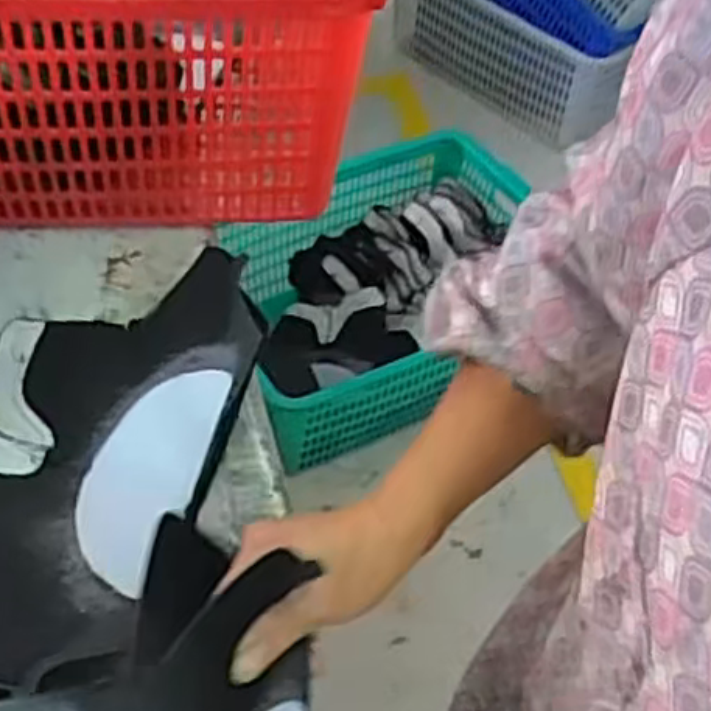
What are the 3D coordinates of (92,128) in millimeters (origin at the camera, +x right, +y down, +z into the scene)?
(-193, -167, 740)

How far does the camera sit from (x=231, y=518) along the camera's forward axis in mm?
688

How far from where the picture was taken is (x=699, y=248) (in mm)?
291

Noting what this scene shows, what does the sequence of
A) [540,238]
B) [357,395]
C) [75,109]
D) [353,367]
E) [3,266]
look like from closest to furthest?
[540,238] → [75,109] → [3,266] → [357,395] → [353,367]

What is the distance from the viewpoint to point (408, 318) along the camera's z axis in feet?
5.159

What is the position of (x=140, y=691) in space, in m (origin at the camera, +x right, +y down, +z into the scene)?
(-0.094, 0.148, 0.440)

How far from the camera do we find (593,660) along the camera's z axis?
0.358m

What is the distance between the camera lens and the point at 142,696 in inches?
17.31

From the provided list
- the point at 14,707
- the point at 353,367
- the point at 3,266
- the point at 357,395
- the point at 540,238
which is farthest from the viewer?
the point at 353,367

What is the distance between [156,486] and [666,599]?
17.11 inches

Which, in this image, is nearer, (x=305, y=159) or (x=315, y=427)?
(x=305, y=159)

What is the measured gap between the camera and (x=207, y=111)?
0.749 m

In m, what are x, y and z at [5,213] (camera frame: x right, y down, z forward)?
(-0.281, -0.114, 0.804)

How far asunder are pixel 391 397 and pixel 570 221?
1.007m

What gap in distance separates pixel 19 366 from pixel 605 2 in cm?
145.8

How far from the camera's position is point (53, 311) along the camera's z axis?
0.769 metres

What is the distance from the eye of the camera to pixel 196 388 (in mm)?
707

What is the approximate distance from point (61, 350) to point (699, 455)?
54.3 cm

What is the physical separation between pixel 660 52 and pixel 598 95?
1.664 m

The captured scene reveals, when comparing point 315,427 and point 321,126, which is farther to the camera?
point 315,427

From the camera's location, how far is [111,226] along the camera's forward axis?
0.835m

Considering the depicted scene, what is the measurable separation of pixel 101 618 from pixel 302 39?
40.9 centimetres
